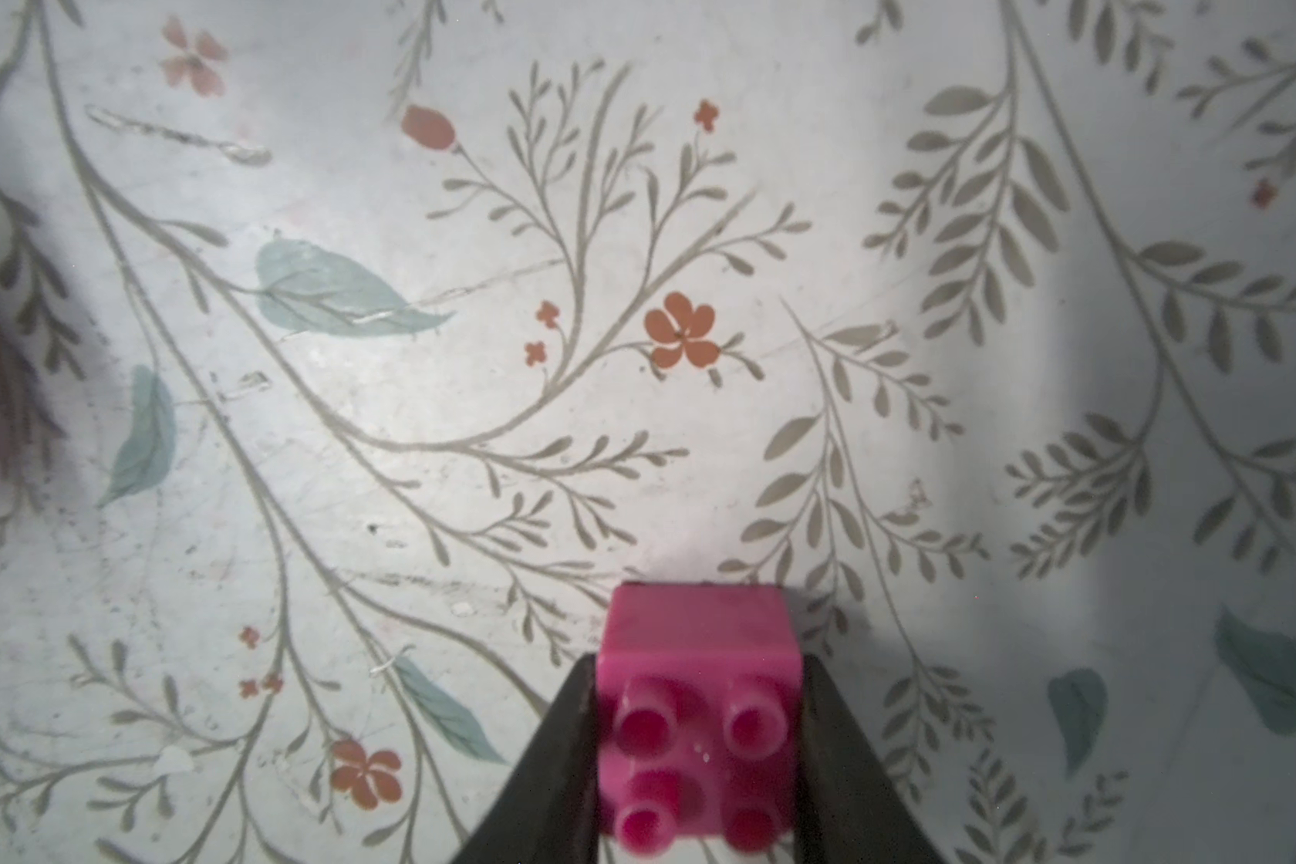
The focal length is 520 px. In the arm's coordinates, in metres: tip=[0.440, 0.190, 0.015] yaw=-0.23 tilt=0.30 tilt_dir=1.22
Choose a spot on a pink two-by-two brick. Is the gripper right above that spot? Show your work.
Pink two-by-two brick: at (700, 707)
Where the gripper would land: (706, 688)
Error right in the picture ≈ -0.001 m
Error up in the picture ≈ 0.008 m (measured parallel to the ground, though from here the point appears below the landing spot)
Picture right, in the arm's axes = (cos(yaw), sin(yaw)) = (cos(-0.23), sin(-0.23)) = (0.974, -0.228)
Picture up, in the arm's axes = (-sin(yaw), cos(yaw)) = (0.228, 0.974)
Move = error right · picture right + error up · picture up = -0.001 · (0.974, -0.228) + 0.008 · (0.228, 0.974) = (0.001, 0.008) m
Target = tip + move = (0.440, 0.190) + (0.001, 0.008) = (0.441, 0.198) m
Distance to move = √(0.001² + 0.008²) = 0.008 m
Lined up (within 0.02 m)? 0.008 < 0.02, so yes
